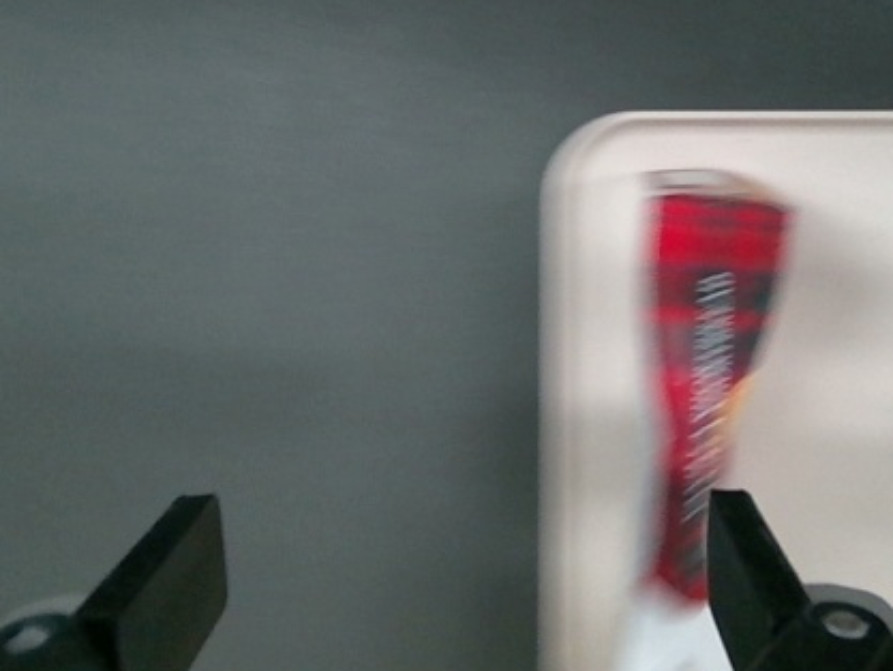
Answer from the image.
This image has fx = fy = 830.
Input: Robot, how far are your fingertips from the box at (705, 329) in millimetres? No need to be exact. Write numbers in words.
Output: One hundred seventeen millimetres.
